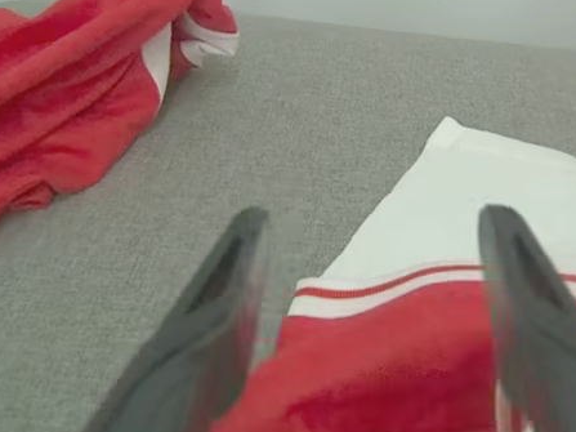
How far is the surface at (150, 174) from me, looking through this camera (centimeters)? 27.0 centimeters
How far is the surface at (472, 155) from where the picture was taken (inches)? 10.6 inches
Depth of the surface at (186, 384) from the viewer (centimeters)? 7.7 centimeters
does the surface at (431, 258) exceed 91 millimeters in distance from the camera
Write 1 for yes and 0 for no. 1
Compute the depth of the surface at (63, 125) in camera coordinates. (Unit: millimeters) 261 millimeters
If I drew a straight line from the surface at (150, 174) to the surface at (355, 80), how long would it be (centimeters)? 12.6 centimeters
